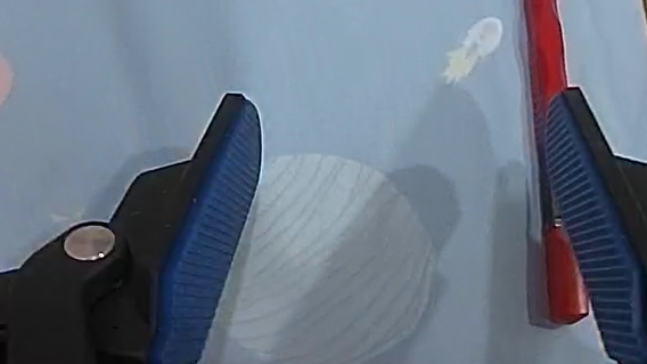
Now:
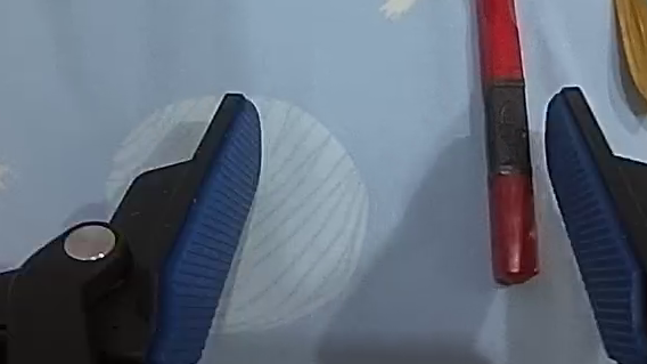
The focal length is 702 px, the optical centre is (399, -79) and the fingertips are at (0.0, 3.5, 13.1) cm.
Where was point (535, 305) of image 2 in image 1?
[583, 347]
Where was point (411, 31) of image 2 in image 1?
[470, 95]
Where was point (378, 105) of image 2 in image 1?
[439, 165]
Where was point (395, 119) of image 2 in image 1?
[455, 178]
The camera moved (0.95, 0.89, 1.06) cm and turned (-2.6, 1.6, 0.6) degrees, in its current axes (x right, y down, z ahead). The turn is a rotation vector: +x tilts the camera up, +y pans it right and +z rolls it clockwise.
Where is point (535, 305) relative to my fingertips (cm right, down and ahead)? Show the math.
Match in image 1: (583, 347)
Lens distortion: too large to triangulate
Depth by eye ≈ 11.3 cm
Right of the camera ≈ 2.5 cm
Down from the camera ≈ 7.0 cm
Offset = (right, down, depth) − fingertips = (2.5, 7.0, 11.3) − (0.0, 3.5, 13.1) = (2.5, 3.5, -1.8) cm
Is that point where the fingertips would close? no
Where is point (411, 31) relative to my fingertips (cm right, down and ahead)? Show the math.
Match in image 1: (470, 95)
Lens distortion: small
With the camera's turn undone = (470, 95) rotated by (2.6, -1.6, -0.6) degrees = (451, 61)
Shift in x = 451 − 411 = 40 px
Pixels from centre = 451 − 399 = 52 px
Depth = (focal length × move right − pixels from centre × move ahead) / shift = (702 × 0.95 − 52 × 1.06) / 40 = (666.9 − 55.12) / 40 = 611.78 / 40 = 15.3 cm
Right of the camera = (x − centre x) × depth / focal length = (411 − 399) × 15.3 / 702 = 0.3 cm
Down from the camera = (y − centre y) × depth / focal length = (31 − (-79)) × 15.3 / 702 = 2.4 cm
Offset = (right, down, depth) − fingertips = (0.3, 2.4, 15.3) − (0.0, 3.5, 13.1) = (0.3, -1.1, 2.2) cm
Is that point where the fingertips would close? no
